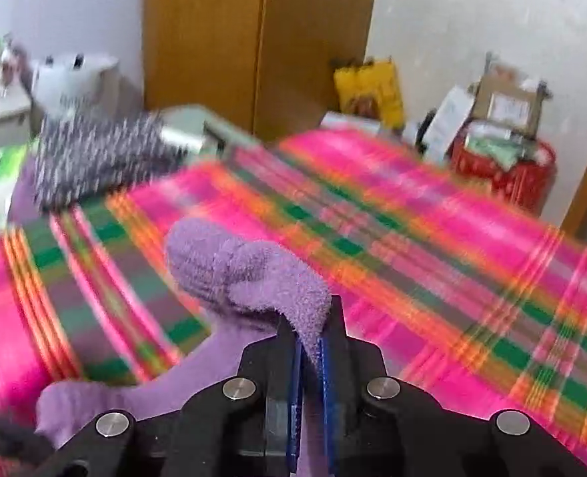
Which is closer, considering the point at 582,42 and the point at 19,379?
the point at 19,379

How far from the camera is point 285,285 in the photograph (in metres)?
0.115

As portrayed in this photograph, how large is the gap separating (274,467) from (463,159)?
1.206m

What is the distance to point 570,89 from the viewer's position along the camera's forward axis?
1.008 m

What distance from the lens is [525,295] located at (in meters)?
0.404

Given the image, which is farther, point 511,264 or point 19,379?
point 511,264

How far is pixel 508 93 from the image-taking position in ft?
3.526

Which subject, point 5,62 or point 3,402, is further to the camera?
point 5,62

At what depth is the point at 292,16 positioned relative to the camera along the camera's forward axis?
116.0cm

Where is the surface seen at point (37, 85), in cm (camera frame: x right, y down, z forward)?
(-98.9, -55.2, 126.5)

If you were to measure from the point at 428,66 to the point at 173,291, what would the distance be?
1328 millimetres

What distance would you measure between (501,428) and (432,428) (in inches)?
0.55

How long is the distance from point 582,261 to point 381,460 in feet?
1.762

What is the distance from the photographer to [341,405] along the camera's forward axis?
80mm

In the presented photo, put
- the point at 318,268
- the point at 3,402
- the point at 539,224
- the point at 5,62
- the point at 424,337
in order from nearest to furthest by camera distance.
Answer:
the point at 3,402
the point at 424,337
the point at 318,268
the point at 539,224
the point at 5,62

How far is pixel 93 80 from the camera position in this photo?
133.1 centimetres

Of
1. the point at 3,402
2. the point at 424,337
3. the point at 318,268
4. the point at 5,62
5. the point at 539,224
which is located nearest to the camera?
the point at 3,402

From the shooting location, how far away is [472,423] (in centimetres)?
7.1

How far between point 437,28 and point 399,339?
1300mm

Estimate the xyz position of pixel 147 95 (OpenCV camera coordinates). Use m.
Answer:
(-0.653, -0.616, 1.661)

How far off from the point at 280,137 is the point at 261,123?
0.127 meters

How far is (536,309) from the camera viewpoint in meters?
0.387

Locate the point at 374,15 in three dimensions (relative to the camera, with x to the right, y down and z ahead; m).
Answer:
(0.312, -0.869, 1.420)
